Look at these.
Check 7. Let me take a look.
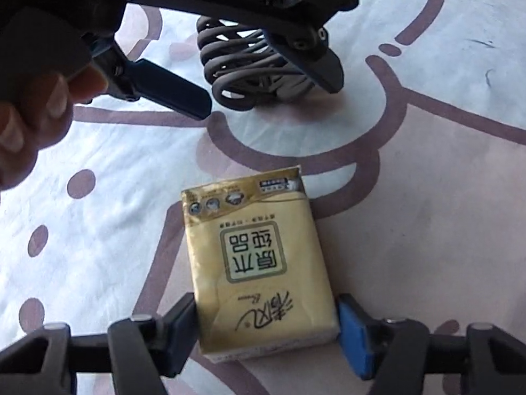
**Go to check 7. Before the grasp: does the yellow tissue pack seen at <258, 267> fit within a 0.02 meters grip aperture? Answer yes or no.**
No.

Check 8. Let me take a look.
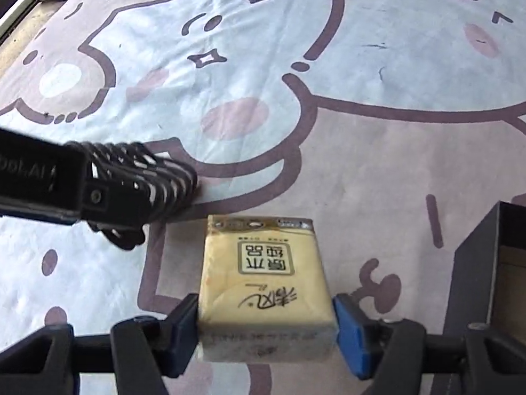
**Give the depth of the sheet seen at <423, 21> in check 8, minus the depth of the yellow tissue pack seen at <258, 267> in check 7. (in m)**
0.190 meters.

